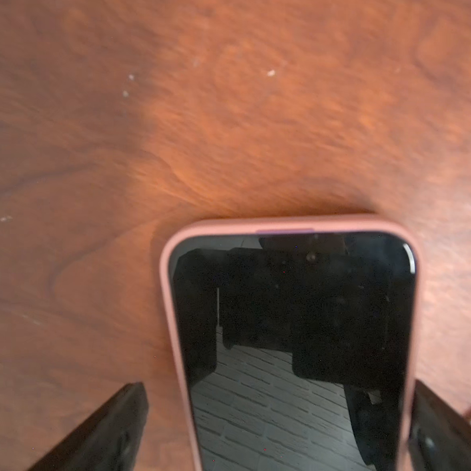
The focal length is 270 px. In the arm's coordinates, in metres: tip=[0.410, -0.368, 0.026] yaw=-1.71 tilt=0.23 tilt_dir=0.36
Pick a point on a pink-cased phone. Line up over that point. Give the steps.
Pink-cased phone: at (291, 344)
Where the gripper would land: (275, 387)
Offset right in the image ≈ 0.006 m
Offset up in the image ≈ 0.017 m
Image right, in the arm's axes = (cos(yaw), sin(yaw)) = (cos(-1.71), sin(-1.71)) = (-0.139, -0.990)
Image up, in the arm's axes = (-sin(yaw), cos(yaw)) = (0.990, -0.139)
Move = offset right * image right + offset up * image up = 0.006 * (-0.139, -0.990) + 0.017 * (0.990, -0.139) = (0.016, -0.008) m
New position = tip + move = (0.410, -0.368) + (0.016, -0.008) = (0.426, -0.376) m
Length of the move = sqrt(0.016^2 + (-0.008)^2) = 0.018 m
Lined up before the move (within 0.02 m)? 0.018 < 0.02, so yes
